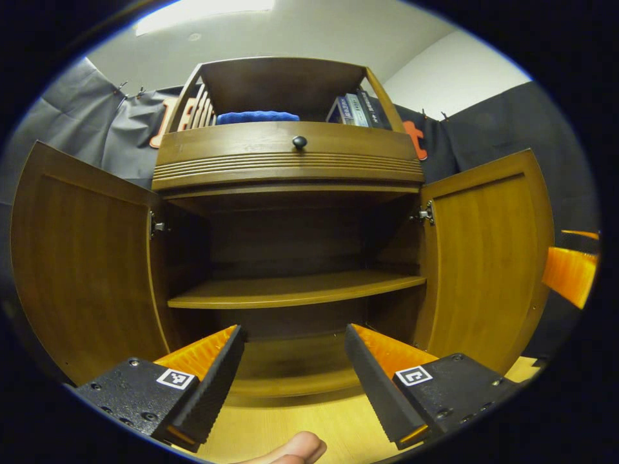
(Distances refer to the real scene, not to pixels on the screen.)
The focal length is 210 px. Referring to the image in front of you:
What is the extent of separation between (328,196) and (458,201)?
271mm

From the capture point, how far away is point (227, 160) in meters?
0.319

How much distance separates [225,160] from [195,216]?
27.2 cm

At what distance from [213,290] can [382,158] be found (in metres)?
0.487

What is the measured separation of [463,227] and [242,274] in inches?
26.27

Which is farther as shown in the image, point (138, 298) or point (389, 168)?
point (389, 168)

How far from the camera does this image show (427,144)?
0.934 metres

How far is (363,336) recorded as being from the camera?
122mm

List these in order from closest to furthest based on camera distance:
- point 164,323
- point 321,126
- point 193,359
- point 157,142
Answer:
point 193,359, point 164,323, point 321,126, point 157,142

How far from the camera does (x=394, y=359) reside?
8.6cm

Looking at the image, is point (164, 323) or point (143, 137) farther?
point (143, 137)

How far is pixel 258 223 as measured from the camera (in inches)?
27.13

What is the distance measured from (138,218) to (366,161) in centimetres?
42.0

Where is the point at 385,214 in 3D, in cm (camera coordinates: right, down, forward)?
(22.0, -5.8, 56.7)

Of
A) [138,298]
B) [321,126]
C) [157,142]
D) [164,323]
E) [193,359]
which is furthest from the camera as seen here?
[157,142]

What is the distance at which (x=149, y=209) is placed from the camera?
0.888 feet

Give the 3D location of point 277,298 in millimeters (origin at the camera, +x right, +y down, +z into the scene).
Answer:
(-55, 133, 344)

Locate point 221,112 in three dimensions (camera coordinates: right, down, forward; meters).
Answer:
(-0.361, -0.587, 0.684)

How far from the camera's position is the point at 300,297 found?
34.4 centimetres

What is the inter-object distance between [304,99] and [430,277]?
0.814 meters

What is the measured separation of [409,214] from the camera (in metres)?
0.454

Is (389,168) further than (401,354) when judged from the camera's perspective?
Yes

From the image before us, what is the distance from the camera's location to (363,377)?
0.285 ft
